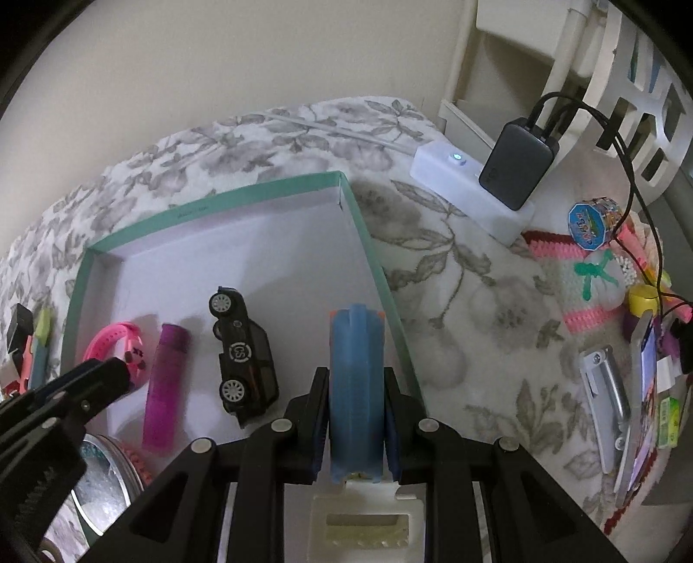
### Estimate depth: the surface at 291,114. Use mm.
277 millimetres

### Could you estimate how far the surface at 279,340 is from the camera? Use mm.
148 millimetres

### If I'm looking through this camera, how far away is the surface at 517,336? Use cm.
16.0 centimetres

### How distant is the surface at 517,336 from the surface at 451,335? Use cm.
5.4 centimetres

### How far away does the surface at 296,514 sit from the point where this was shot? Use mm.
106 millimetres

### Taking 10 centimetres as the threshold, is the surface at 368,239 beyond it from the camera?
Yes

